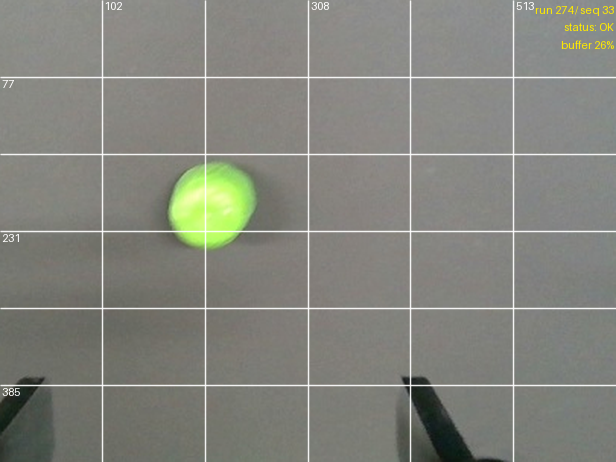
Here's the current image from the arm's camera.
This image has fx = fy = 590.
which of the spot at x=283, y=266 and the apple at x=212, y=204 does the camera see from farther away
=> The spot at x=283, y=266
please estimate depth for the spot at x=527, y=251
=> ~23.5 inches
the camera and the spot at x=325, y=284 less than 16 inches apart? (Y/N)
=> N
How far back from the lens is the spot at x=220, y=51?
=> ~20.4 inches
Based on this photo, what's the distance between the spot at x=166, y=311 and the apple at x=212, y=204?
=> ~6.0 inches
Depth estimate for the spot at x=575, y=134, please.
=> ~22.2 inches
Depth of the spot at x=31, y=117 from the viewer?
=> ~20.6 inches
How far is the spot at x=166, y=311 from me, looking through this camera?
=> ~23.2 inches
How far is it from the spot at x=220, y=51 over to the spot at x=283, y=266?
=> ~8.5 inches
